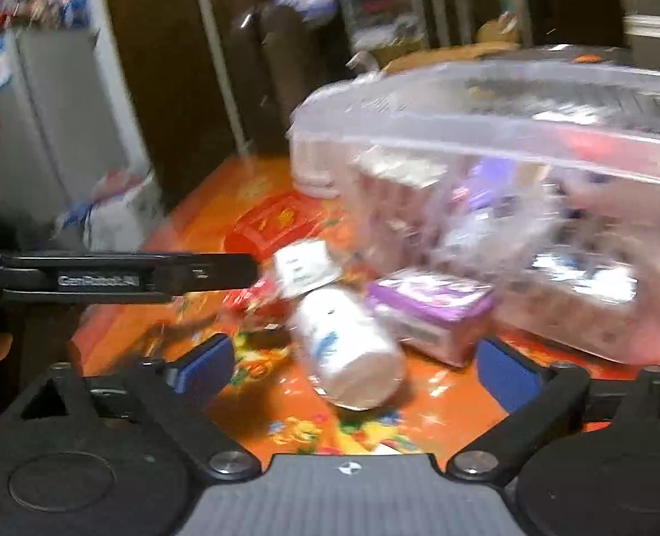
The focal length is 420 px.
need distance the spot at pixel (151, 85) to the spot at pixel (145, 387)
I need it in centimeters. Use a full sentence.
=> In the real scene, the spot at pixel (151, 85) and the spot at pixel (145, 387) are separated by 126.5 cm, point to point.
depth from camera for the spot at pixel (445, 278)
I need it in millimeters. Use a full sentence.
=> The camera sees the spot at pixel (445, 278) at a depth of 238 mm.
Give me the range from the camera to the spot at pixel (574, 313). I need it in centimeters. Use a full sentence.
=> In camera coordinates, the spot at pixel (574, 313) has a depth of 18.9 cm.
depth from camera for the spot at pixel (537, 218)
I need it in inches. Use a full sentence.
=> The spot at pixel (537, 218) lies at roughly 6.9 in from the camera.
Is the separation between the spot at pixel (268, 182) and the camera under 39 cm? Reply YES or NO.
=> NO
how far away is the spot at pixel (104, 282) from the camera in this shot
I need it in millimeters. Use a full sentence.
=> The camera is separated from the spot at pixel (104, 282) by 155 mm.
